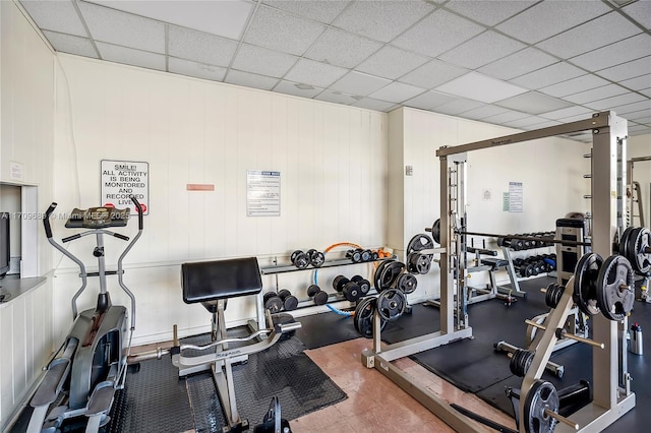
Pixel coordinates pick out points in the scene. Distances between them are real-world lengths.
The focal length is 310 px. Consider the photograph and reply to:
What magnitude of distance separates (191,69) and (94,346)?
2.50 m

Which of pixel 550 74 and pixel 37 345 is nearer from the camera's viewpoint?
pixel 37 345

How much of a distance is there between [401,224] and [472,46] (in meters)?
2.24

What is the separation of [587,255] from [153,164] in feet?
11.5

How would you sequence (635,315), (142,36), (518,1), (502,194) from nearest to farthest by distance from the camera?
(518,1) → (142,36) → (635,315) → (502,194)

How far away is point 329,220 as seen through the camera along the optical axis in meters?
4.04

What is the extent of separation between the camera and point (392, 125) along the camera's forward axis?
14.4ft

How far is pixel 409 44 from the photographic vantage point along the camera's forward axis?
2.61 metres

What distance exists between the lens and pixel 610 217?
6.27 feet

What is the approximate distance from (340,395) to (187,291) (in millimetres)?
1370

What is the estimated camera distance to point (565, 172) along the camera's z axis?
6141 mm

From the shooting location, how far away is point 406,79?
3.34 m

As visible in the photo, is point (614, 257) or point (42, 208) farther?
point (42, 208)

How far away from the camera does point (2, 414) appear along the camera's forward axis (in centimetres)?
185

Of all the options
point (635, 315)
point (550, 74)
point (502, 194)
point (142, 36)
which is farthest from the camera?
point (502, 194)

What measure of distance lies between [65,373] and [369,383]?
2029mm

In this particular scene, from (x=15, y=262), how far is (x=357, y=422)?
2.74 m

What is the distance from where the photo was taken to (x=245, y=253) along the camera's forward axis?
352 centimetres

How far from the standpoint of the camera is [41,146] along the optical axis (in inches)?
96.0

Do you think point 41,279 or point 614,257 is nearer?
point 614,257

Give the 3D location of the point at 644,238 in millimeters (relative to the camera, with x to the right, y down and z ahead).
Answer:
(2060, 141, 2018)

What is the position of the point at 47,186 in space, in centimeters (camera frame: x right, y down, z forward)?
(-228, -25, 256)

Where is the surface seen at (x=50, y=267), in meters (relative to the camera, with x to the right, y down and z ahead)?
(-2.33, 0.43, 2.64)
